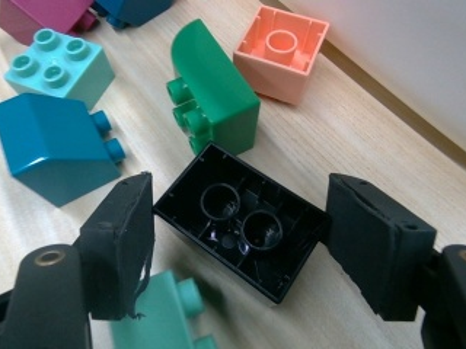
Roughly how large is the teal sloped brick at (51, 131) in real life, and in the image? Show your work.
Physical span ≈ 4.2 cm
Endpoints: (32, 93), (83, 194)
Span in pixels = √((83 − 32)² + (194 − 93)²) = 113 px
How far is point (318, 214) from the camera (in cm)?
8.7
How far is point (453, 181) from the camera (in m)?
0.126
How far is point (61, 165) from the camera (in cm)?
10.7
